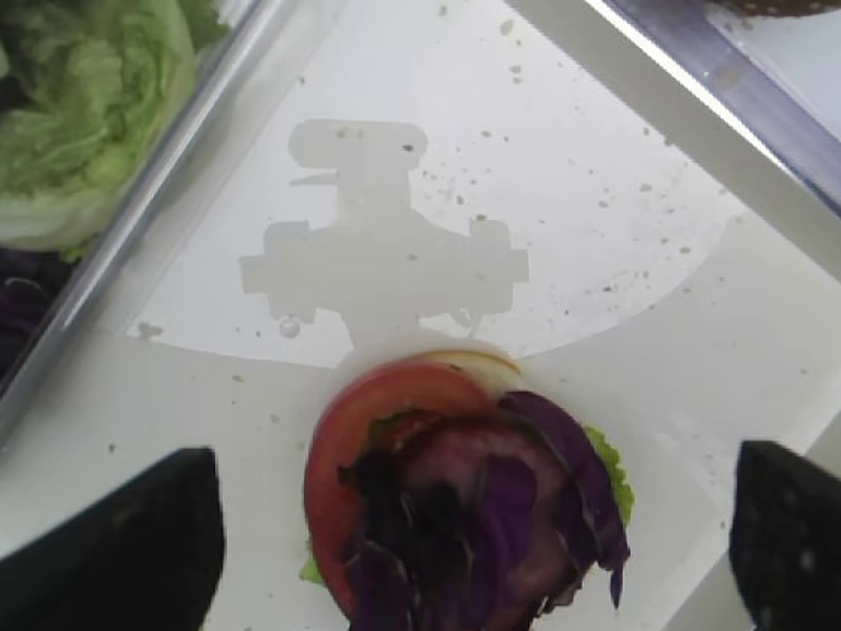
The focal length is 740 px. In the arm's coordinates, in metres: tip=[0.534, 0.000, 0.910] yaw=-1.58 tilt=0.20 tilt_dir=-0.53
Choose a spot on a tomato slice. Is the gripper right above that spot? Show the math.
Tomato slice: at (423, 384)
Going straight down, the gripper lands at: (438, 351)
Error right in the image ~ -0.005 m
Error up in the image ~ -0.007 m
Image right, in the arm's axes = (cos(yaw), sin(yaw)) = (cos(-1.58), sin(-1.58)) = (-0.009, -1.000)
Image up, in the arm's axes = (-sin(yaw), cos(yaw)) = (1.000, -0.009)
Move = error right * image right + error up * image up = -0.005 * (-0.009, -1.000) + (-0.007) * (1.000, -0.009) = (-0.007, 0.005) m
Goal = tip + move = (0.534, 0.000) + (-0.007, 0.005) = (0.527, 0.005) m
Length of the move = sqrt((-0.007)**2 + 0.005**2) = 0.009 m
Lined up (within 0.02 m)? 0.009 < 0.02, so yes
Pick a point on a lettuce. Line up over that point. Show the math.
Lettuce: at (103, 68)
Going straight down, the gripper lands at: (438, 351)
Error right in the image ~ -0.086 m
Error up in the image ~ 0.078 m
Image right, in the arm's axes = (cos(yaw), sin(yaw)) = (cos(-1.58), sin(-1.58)) = (-0.009, -1.000)
Image up, in the arm's axes = (-sin(yaw), cos(yaw)) = (1.000, -0.009)
Move = error right * image right + error up * image up = -0.086 * (-0.009, -1.000) + 0.078 * (1.000, -0.009) = (0.079, 0.085) m
Goal = tip + move = (0.534, 0.000) + (0.079, 0.085) = (0.613, 0.085) m
Length of the move = sqrt(0.079**2 + 0.085**2) = 0.116 m
Lined up before the move (within 0.02 m)? 0.116 >= 0.02, so no
